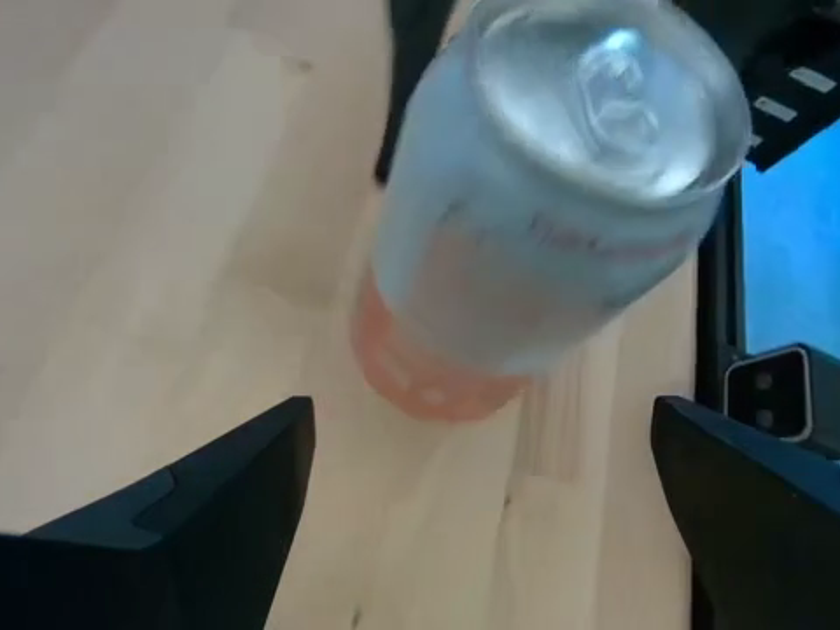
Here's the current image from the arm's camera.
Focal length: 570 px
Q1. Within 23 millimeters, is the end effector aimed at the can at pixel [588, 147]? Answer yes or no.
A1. no

